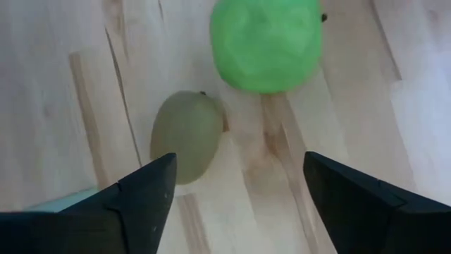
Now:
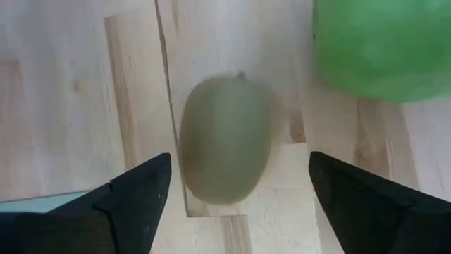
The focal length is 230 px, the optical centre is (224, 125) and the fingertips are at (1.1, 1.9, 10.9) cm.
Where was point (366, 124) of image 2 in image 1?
[268, 113]
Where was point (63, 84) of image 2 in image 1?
[34, 110]
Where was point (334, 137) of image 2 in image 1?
[249, 124]
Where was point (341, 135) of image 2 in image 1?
[253, 122]
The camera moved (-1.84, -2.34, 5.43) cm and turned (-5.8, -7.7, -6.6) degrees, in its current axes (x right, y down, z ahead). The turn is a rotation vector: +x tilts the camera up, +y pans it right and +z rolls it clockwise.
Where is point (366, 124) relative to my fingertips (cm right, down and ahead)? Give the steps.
Match in image 1: (268, 113)
Lens distortion: small
With the camera's turn undone = (268, 113) rotated by (5.8, 7.7, 6.6) degrees = (304, 96)
Parallax in x = 304 - 366 = -62 px
Pixels from centre = 304 - 224 = 80 px
Depth = (focal length * move right - pixels from centre * move ahead) / parallax = (230 * (-1.84) - 80 * 5.43) / (-62) = (-423.2 - 434.4) / (-62) = -857.6 / (-62) = 13.8 cm
Right of the camera = (x - centre x) * depth / focal length = (366 - 224) * 13.8 / 230 = 8.5 cm
Down from the camera = (y - centre y) * depth / focal length = (124 - 125) * 13.8 / 230 = -0.1 cm
From the fingertips = (right, down, depth) - fingertips = (8.5, -0.1, 13.8) - (1.1, 1.9, 10.9) = (7.4, -2.0, 2.9) cm
Between the fingers? no
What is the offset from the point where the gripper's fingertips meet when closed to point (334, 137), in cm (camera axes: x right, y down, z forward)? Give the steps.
Match in image 1: (249, 124)
Lens distortion: small
With the camera's turn undone = (249, 124) rotated by (5.8, 7.7, 6.6) degrees = (282, 105)
Parallax in x = 282 - 334 = -52 px
Pixels from centre = 282 - 224 = 58 px
Depth = (focal length * move right - pixels from centre * move ahead) / parallax = (230 * (-1.84) - 58 * 5.43) / (-52) = (-423.2 - 314.94) / (-52) = -738.14 / (-52) = 14.2 cm
Right of the camera = (x - centre x) * depth / focal length = (334 - 224) * 14.2 / 230 = 6.8 cm
Down from the camera = (y - centre y) * depth / focal length = (137 - 125) * 14.2 / 230 = 0.7 cm
From the fingertips = (right, down, depth) - fingertips = (6.8, 0.7, 14.2) - (1.1, 1.9, 10.9) = (5.7, -1.2, 3.3) cm
Between the fingers? no
